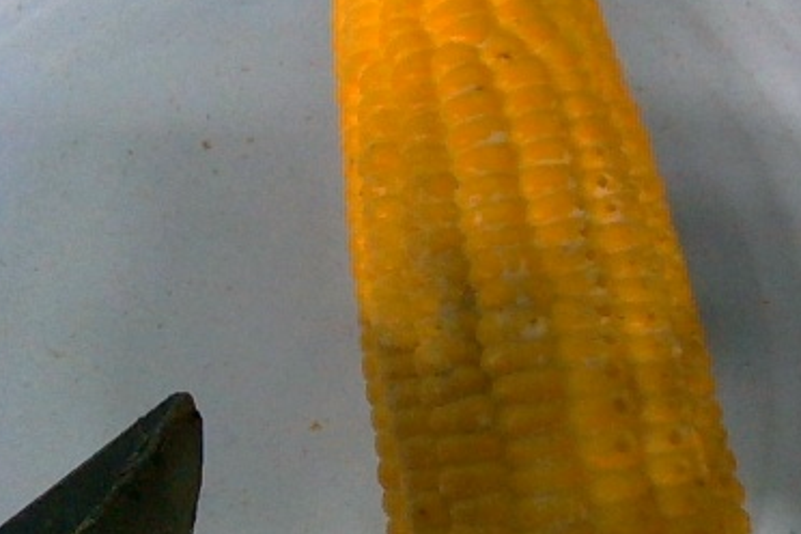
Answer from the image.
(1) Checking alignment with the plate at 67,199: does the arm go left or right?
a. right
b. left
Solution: b. left
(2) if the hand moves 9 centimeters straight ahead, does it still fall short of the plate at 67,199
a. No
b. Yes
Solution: a. No
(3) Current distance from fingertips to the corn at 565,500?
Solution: 10 millimeters.
